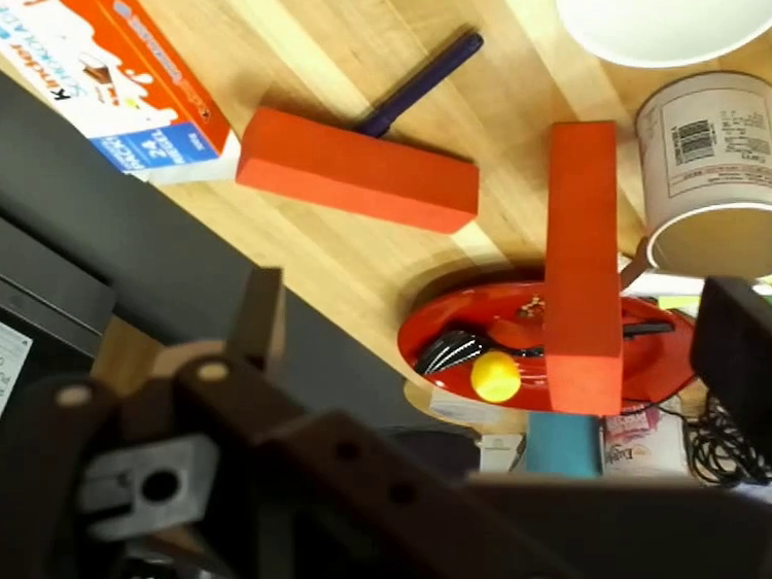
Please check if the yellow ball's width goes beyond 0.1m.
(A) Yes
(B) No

(B)

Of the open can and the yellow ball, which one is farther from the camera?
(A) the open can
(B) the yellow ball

(B)

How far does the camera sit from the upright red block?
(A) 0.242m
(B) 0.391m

(B)

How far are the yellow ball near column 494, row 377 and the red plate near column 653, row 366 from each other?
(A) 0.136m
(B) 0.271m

(A)

